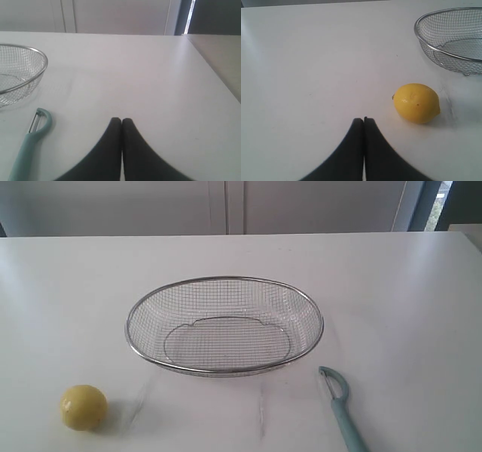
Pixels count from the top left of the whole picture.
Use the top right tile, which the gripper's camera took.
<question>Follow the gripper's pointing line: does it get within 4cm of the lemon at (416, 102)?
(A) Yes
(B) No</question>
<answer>B</answer>
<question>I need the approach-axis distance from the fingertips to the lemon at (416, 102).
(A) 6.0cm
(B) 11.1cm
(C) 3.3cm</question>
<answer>B</answer>
